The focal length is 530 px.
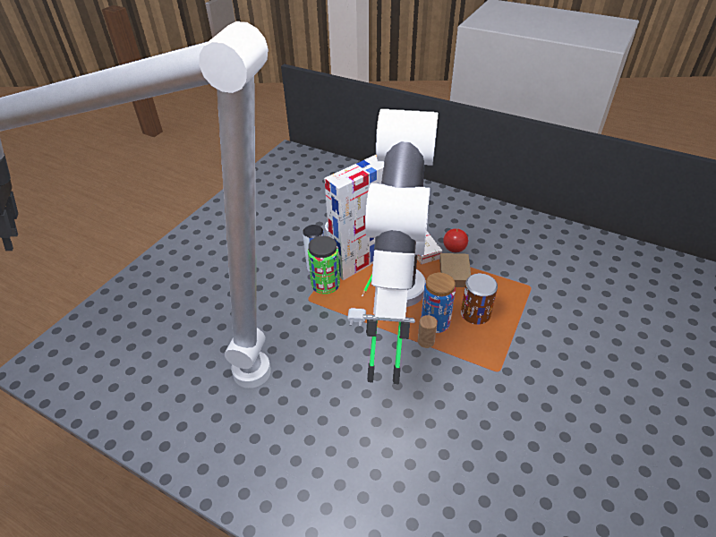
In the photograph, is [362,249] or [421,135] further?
[362,249]

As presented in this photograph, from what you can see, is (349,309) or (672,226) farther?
(672,226)

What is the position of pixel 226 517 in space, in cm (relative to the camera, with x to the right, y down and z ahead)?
(-24.1, 45.9, 96.8)

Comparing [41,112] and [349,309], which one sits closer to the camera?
[41,112]

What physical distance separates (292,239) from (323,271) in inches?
10.53

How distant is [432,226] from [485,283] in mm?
373

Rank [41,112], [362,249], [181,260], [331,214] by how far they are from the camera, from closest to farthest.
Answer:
[41,112], [331,214], [362,249], [181,260]

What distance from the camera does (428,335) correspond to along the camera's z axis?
1.21m

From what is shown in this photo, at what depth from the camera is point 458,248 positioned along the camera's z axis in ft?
4.75

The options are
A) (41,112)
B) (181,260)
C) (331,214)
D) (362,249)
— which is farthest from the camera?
(181,260)

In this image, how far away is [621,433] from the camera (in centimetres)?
107.6

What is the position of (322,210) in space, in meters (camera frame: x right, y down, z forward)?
(-0.110, -0.179, 1.633)

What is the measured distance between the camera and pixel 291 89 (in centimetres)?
184.5

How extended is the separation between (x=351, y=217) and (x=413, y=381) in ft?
1.37

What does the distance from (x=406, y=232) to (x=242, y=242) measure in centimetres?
28.3

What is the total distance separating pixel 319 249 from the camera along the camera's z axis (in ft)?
4.22

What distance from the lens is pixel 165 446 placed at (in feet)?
3.52

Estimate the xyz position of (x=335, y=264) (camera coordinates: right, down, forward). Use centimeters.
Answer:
(-5.7, -1.0, 131.3)

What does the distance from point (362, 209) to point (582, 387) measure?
0.65 metres

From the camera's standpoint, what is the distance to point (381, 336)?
1268mm

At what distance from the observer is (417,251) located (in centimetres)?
121.8

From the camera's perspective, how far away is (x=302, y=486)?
1.01 m

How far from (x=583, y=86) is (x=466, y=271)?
1.13m
